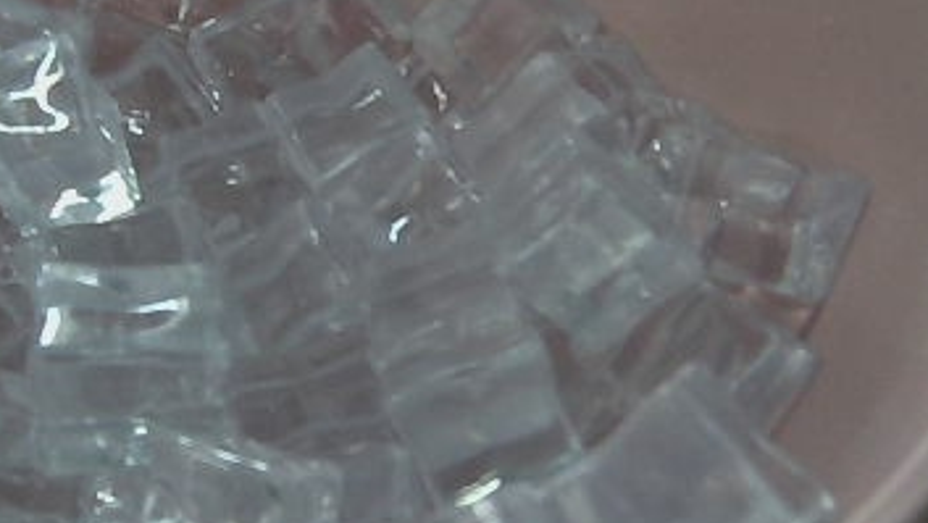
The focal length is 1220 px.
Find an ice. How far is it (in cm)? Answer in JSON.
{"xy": [40, 124], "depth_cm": 18.8}
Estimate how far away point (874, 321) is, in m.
0.164
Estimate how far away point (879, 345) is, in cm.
15.9
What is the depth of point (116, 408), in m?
0.164
